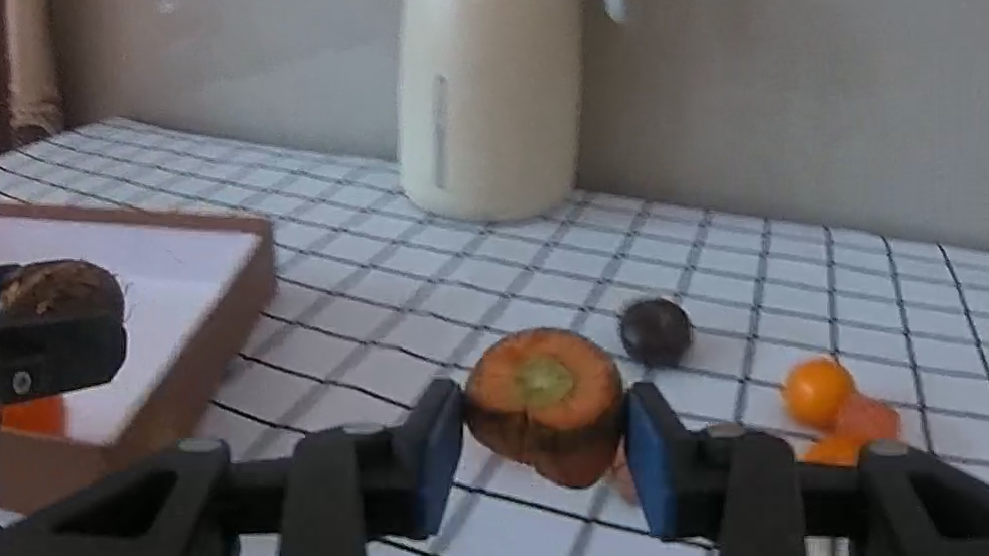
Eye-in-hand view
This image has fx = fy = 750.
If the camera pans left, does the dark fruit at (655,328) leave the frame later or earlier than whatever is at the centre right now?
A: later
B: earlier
B
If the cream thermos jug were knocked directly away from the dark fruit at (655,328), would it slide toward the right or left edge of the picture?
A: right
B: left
B
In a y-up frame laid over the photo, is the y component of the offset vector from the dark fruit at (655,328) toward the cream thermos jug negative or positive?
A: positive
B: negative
A
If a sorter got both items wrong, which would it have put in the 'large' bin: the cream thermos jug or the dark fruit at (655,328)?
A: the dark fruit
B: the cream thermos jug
A
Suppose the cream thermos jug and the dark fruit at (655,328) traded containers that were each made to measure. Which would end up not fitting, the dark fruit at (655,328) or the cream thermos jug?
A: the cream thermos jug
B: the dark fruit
A
